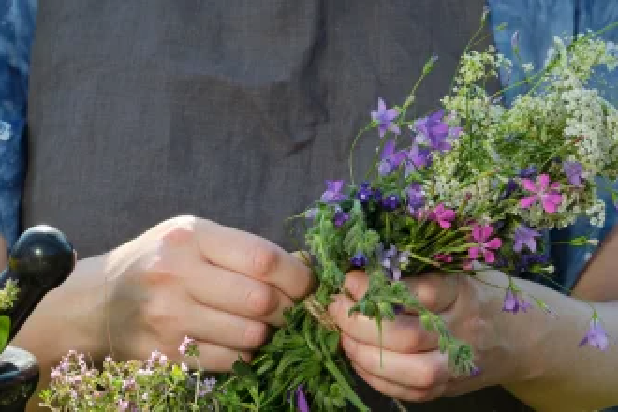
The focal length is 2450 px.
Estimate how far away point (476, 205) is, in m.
1.151
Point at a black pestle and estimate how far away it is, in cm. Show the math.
Location: (32, 272)
Endpoints: (8, 339), (58, 231)
Span in pixels = √((58 − 8)² + (339 − 231)²) = 119 px
Physical span ≈ 5.4 cm
Distance = focal length × physical span ÷ span in pixels = 2450 × 5.4 ÷ 119 = 111.2 cm
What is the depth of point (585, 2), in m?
1.538
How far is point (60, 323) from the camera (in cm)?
136.6
